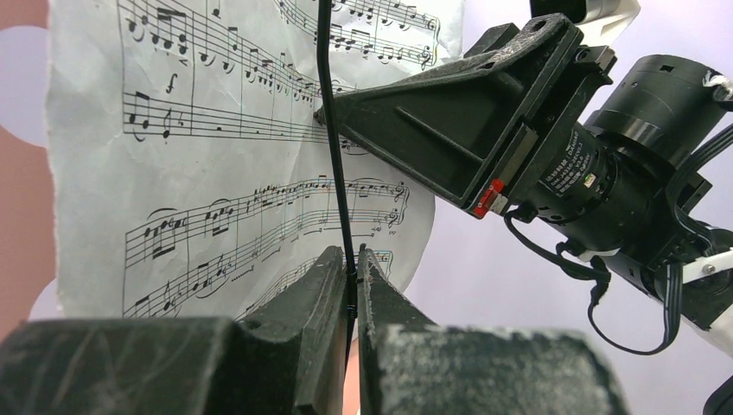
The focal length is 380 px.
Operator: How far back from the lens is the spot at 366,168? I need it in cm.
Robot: ~18.7 centimetres.
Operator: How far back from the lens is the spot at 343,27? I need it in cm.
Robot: ~17.3 centimetres.
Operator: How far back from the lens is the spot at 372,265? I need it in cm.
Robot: ~11.7 centimetres.
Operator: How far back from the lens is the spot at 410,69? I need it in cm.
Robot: ~18.7 centimetres.
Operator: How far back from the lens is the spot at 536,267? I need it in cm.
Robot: ~70.7 centimetres.
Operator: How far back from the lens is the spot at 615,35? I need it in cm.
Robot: ~18.8 centimetres.
